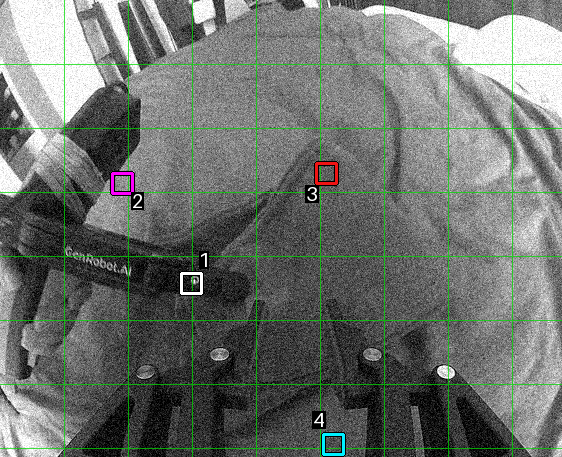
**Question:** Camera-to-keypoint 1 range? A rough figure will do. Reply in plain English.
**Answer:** 5 inches or so.

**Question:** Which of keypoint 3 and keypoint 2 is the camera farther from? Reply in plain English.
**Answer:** My answer is keypoint 2.

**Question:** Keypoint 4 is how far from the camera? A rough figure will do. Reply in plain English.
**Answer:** 4 inches, roughly.

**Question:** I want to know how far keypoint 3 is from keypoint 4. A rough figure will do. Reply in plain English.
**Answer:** Close to 6 inches.

